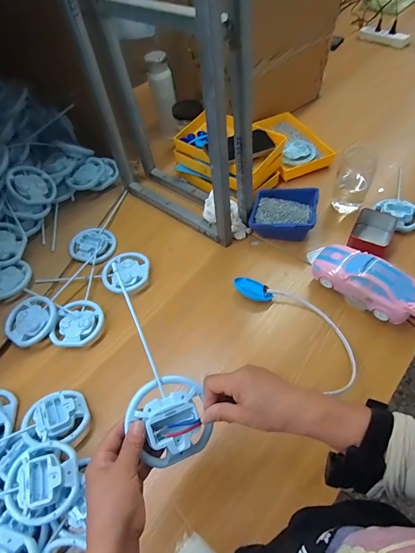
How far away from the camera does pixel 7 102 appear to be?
843 millimetres

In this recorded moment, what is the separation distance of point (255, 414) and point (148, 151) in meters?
0.71

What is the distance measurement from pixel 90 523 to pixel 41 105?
931 mm

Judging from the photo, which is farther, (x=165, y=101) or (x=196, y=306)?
(x=165, y=101)

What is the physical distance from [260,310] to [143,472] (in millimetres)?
363

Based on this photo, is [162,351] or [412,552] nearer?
[412,552]

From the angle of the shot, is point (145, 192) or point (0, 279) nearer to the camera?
point (0, 279)

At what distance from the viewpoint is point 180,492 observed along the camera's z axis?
1.555ft

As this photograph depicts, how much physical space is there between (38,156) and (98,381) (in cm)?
65.0

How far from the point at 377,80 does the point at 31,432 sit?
1.40 meters

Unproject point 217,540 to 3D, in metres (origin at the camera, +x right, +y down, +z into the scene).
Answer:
(0.014, 0.370, 0.441)

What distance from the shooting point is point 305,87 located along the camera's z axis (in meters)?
0.95

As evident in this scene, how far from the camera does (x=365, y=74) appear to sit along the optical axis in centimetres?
117.5

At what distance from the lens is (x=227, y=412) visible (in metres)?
0.36

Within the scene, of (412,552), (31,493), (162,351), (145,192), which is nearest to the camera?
(412,552)

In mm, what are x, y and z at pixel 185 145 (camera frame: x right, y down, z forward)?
(-52, -316, 824)

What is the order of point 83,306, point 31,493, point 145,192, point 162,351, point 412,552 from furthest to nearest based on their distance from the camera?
point 145,192, point 83,306, point 162,351, point 31,493, point 412,552

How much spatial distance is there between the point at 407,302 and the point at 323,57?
2.380 ft

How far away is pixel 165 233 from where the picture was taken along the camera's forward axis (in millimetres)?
775

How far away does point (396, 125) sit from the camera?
43.70 inches

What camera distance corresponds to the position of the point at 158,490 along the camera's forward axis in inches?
18.87

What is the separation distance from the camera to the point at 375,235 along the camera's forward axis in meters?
0.71

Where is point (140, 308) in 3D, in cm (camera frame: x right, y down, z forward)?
(-13.0, 6.4, 65.6)
